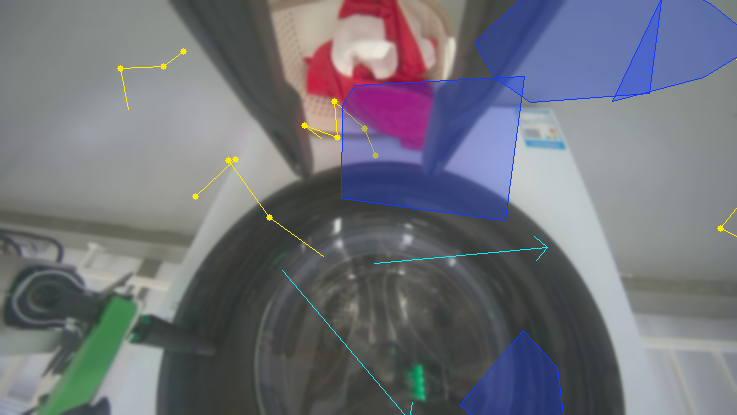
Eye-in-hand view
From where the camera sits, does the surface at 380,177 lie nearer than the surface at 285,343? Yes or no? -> No.
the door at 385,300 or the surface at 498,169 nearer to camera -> The door at 385,300.
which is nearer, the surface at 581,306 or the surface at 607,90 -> The surface at 581,306.
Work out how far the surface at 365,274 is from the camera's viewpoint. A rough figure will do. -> 42 centimeters.
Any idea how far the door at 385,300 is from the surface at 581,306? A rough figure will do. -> 24 centimeters.
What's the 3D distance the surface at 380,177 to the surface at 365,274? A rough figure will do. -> 15 centimeters.
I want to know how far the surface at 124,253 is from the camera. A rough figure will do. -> 152 centimeters.
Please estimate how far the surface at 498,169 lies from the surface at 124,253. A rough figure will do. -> 194 centimeters.
